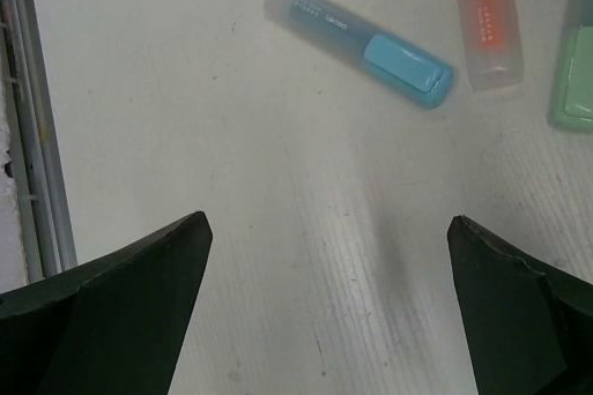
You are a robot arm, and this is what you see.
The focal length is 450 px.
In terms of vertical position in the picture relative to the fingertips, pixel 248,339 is further down.
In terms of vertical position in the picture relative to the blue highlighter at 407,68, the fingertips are further down.
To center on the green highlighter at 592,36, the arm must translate right.
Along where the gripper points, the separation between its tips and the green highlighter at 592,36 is 4 inches.
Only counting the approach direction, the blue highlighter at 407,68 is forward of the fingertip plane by 4 inches.
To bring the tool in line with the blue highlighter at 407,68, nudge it right.
